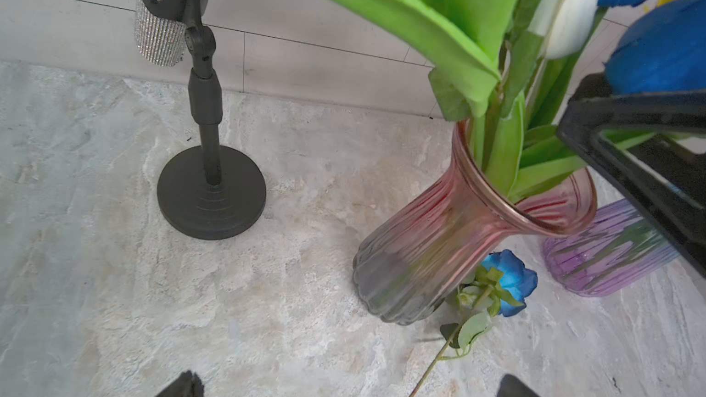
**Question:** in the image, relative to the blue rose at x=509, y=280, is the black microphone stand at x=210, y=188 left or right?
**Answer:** left

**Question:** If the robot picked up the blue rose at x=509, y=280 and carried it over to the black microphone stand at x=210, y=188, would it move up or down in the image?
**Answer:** up

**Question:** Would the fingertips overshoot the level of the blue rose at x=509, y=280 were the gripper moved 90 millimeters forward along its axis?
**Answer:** No.

